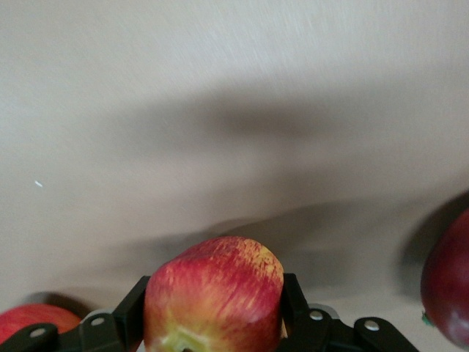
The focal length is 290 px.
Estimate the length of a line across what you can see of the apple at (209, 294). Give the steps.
Actual size ≈ 6.1 cm
Edge pixels: (145, 294), (281, 294)
Apparent size = 281 - 145 = 136 px
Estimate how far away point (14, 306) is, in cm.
20.6
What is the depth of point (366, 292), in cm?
17.7
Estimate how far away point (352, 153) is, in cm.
14.9
